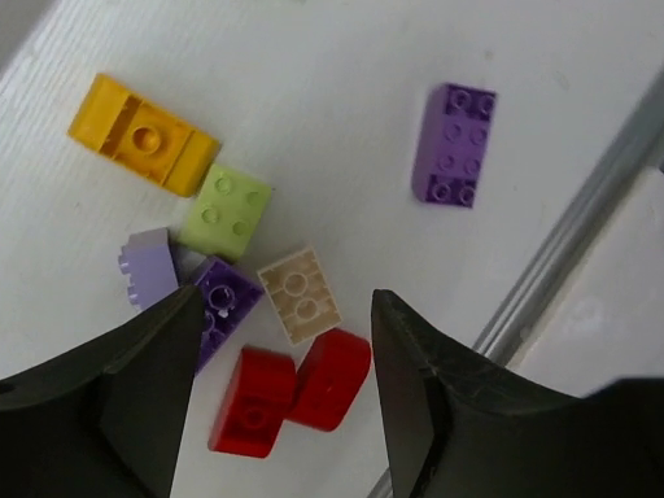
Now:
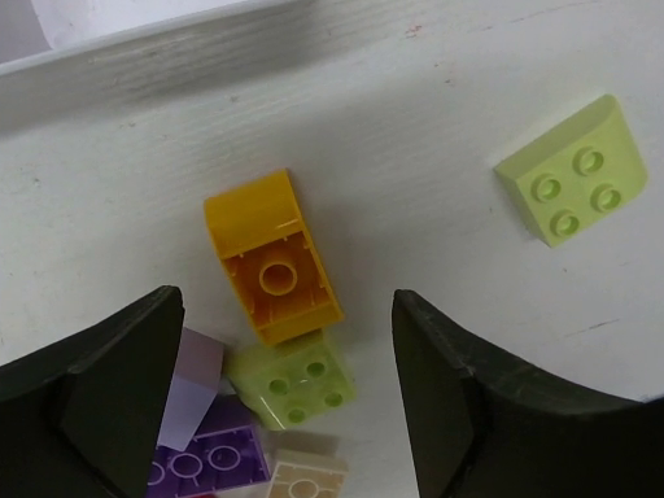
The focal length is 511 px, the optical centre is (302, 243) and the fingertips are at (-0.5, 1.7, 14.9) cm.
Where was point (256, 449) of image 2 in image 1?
[238, 276]
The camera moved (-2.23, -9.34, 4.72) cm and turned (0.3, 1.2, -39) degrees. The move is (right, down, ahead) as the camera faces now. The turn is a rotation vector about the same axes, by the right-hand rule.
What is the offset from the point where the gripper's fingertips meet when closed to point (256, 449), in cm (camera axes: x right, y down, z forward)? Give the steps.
Match in image 1: (238, 276)
Lens distortion: small
Corrected for the turn = (238, 276) rotated by (-0.3, -1.2, 39) degrees = (220, 227)
Parallax in y = 227 - 449 = -222 px
Pixels from centre = 227 - 243 = -16 px
Depth = (focal length · move down - pixels from centre · move ahead) / parallax = (511 · (-9.34) - (-16) · 4.72) / (-222) = (-4772.74 - (-75.52)) / (-222) = -4697.22 / (-222) = 21.2 cm
Right of the camera = (x - centre x) · depth / focal length = (256 - 302) · 21.2 / 511 = -1.9 cm
Down from the camera = (y - centre y) · depth / focal length = (449 - 243) · 21.2 / 511 = 8.5 cm
From the fingertips = (right, down, depth) - fingertips = (-1.9, 8.5, 21.2) - (-0.5, 1.7, 14.9) = (-1.4, 6.8, 6.3) cm
Between the fingers? no
